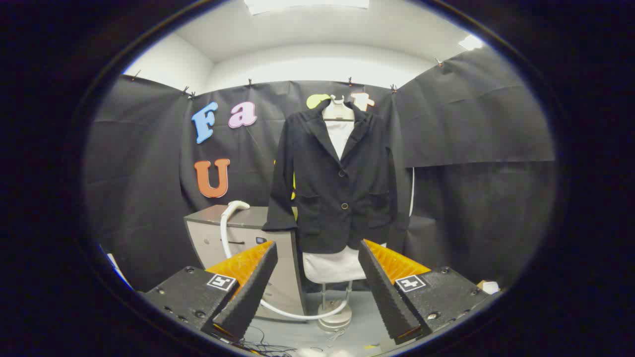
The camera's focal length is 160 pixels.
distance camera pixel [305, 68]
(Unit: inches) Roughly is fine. 26 inches
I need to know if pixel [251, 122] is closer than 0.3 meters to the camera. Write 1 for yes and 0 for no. 0
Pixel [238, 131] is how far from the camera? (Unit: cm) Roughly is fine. 67 centimeters
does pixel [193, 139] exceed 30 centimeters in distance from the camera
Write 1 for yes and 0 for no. 1
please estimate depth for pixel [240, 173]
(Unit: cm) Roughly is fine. 68 centimeters
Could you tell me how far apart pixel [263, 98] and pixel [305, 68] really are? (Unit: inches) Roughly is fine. 13 inches
